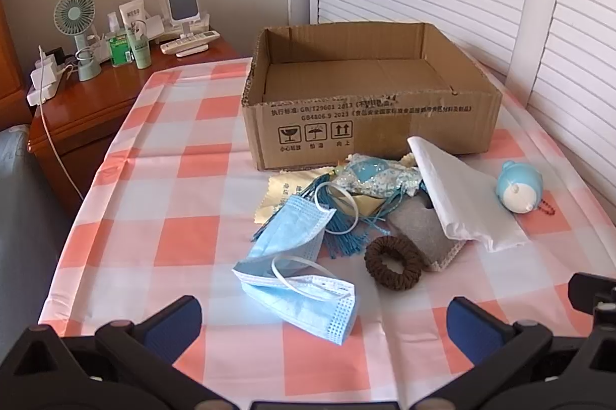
Q1. How wide should I open the fingers to get around the brown scrunchie, in metres?
A1. 0.043 m

Q2. how far is the small fan at pixel (75, 7) from the brown scrunchie at pixel (400, 248) in real life
Give it in metres.
A2. 0.830 m

